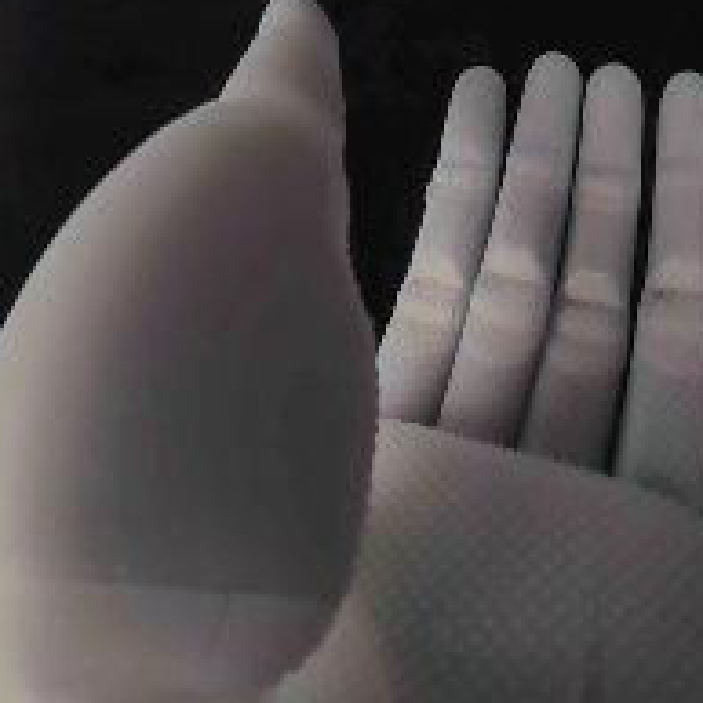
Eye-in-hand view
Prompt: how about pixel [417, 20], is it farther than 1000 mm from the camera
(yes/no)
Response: no

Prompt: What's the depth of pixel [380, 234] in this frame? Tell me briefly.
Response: 642 mm.

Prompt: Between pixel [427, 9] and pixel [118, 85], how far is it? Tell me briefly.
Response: Looks like 596 mm.

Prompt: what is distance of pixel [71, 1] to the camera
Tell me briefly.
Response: It's 896 mm away.

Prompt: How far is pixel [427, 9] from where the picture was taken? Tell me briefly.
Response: Roughly 641 mm.

